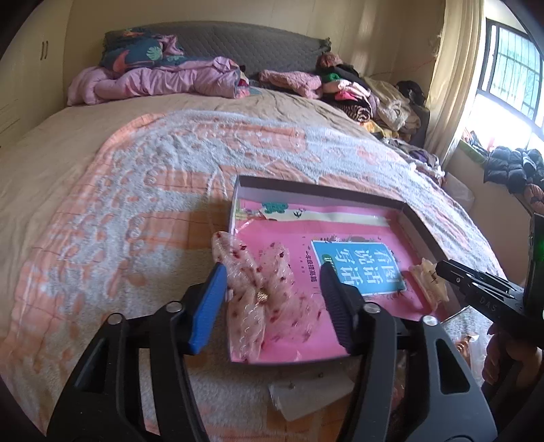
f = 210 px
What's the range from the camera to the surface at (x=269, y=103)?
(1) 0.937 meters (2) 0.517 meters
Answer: (1) 0.937 meters
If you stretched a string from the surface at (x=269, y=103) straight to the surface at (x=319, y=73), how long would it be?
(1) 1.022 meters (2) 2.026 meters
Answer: (1) 1.022 meters
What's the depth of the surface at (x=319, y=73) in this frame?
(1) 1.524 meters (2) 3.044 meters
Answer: (1) 1.524 meters
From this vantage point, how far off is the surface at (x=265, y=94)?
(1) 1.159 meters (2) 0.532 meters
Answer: (1) 1.159 meters
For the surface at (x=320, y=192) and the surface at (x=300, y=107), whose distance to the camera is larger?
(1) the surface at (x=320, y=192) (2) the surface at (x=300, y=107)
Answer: (2) the surface at (x=300, y=107)
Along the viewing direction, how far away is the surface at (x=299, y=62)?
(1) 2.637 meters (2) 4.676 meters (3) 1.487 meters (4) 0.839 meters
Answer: (3) 1.487 meters
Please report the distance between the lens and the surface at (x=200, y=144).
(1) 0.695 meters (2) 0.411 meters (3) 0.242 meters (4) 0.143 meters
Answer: (2) 0.411 meters
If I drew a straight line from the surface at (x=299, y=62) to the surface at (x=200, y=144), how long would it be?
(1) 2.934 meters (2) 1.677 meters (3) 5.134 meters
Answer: (2) 1.677 meters
